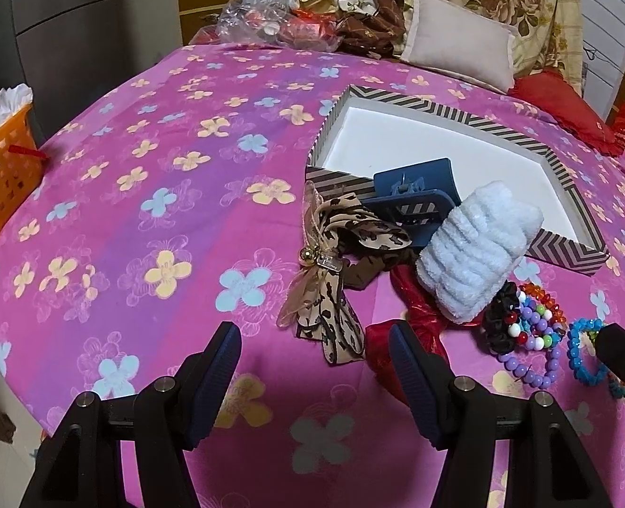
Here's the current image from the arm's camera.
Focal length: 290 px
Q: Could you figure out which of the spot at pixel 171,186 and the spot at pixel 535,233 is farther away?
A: spot at pixel 171,186
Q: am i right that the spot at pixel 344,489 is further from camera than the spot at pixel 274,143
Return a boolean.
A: False
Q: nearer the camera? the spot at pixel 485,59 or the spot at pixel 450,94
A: spot at pixel 450,94
